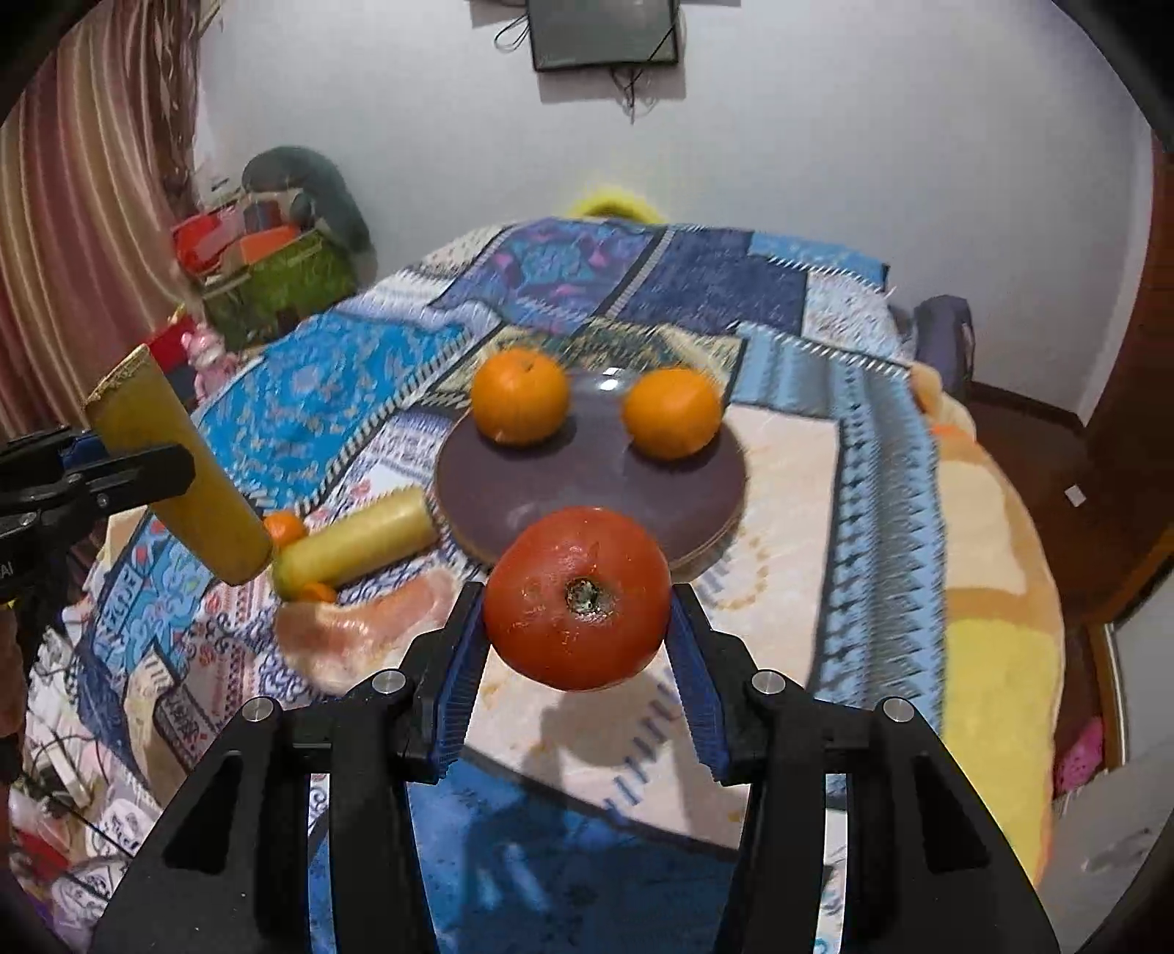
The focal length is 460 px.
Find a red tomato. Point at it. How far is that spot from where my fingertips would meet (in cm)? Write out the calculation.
Where the fingertips would meet: at (576, 612), depth ≈ 12.9 cm
Red tomato: at (577, 601), depth ≈ 9.5 cm
Ahead = object depth - fingertip depth = 9.5 - 12.9 = -3.4 cm
Right of the fingertips ≈ 0.0 cm
Down from the fingertips ≈ -1.2 cm
Straight-line distance = √(ahead² + right² + down²) = √((-3.4)² + 0.0² + (-1.2)²) = 3.6 cm
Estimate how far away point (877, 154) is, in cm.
79.0
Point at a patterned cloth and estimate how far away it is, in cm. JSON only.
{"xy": [829, 577], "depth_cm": 22.2}
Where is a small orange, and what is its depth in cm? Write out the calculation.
Pixel: (519, 395)
Edges: (470, 397), (569, 397)
Span in the image = 569 - 470 = 99 px
Physical span ≈ 6.5 cm
Depth = focal length · physical span / span in the image = 460 · 6.5 / 99 = 30.2 cm
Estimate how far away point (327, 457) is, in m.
0.33
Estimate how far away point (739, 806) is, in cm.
14.8
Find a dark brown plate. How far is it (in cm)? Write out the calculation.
Pixel: (491, 492)
Edges: (437, 464), (745, 469)
Span in the image = √((745 - 437)² + (469 - 464)²) = 308 px
Physical span ≈ 19.2 cm
Depth = focal length · physical span / span in the image = 460 · 19.2 / 308 = 28.7 cm
